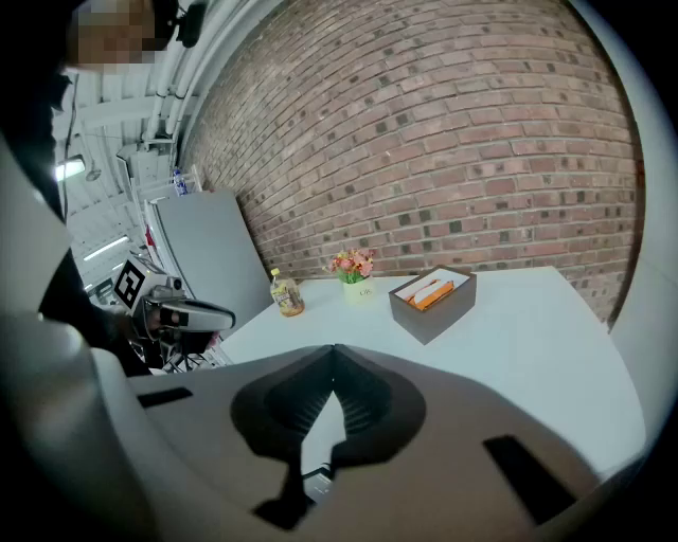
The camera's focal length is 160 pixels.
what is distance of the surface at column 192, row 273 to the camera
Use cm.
Roughly 70.9cm.

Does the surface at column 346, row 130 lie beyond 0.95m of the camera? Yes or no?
No.

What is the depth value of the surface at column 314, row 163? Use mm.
Roughly 649mm.

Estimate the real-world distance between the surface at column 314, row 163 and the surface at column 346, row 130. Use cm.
Roughly 20.7cm.

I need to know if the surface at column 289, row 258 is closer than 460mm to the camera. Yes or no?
No.

